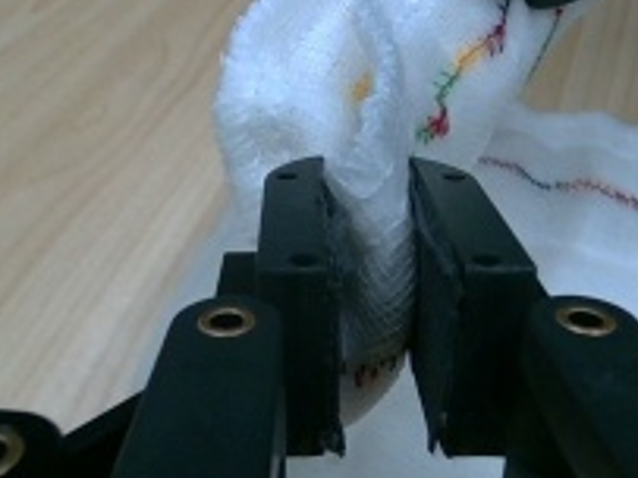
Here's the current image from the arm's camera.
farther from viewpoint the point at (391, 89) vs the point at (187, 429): The point at (391, 89)
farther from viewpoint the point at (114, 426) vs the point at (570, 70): The point at (570, 70)
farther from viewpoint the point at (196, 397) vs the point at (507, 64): The point at (507, 64)
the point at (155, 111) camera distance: 0.24 meters
